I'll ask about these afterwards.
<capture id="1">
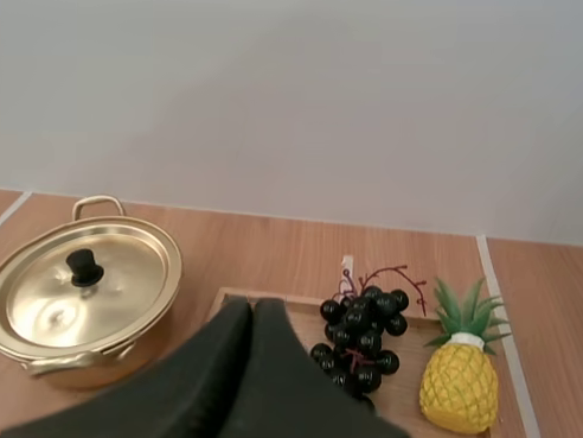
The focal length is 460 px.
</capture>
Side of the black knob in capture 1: left.
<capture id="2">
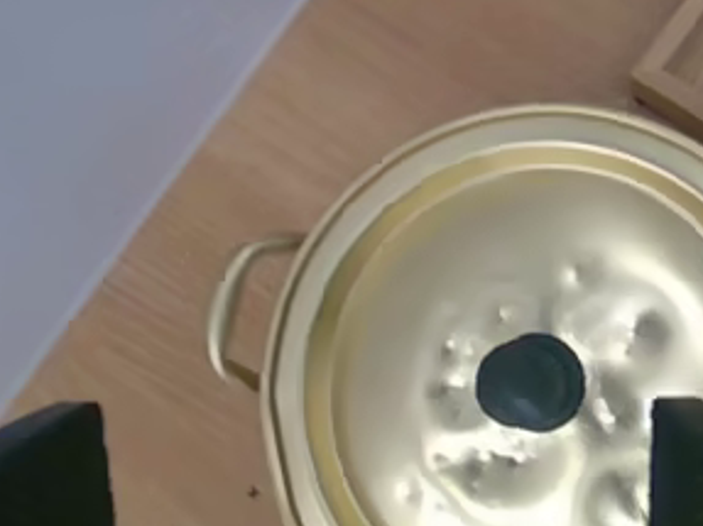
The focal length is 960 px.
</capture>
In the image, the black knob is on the right.
